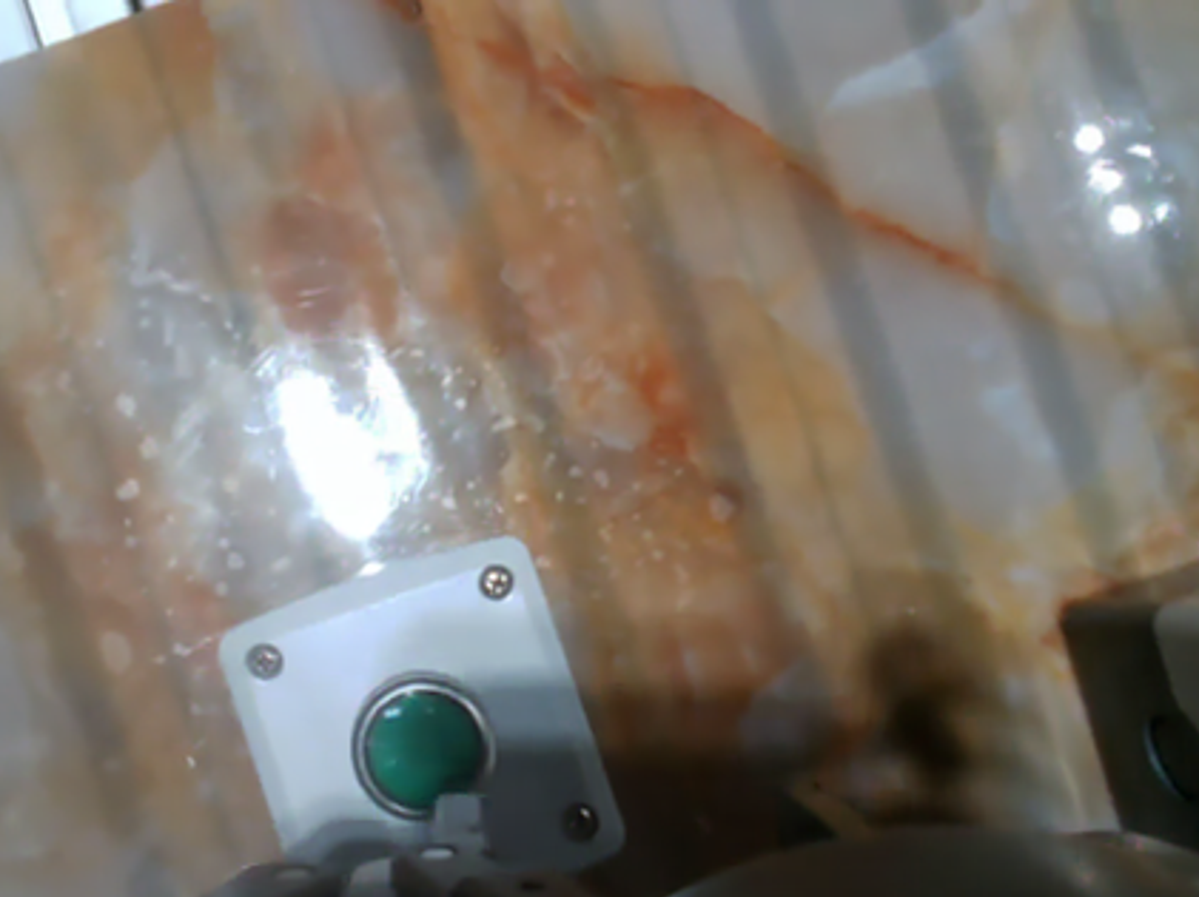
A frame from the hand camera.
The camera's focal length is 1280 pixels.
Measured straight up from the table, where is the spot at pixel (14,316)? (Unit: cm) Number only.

0.0

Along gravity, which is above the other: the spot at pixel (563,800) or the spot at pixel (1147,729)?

spot at pixel (563,800)

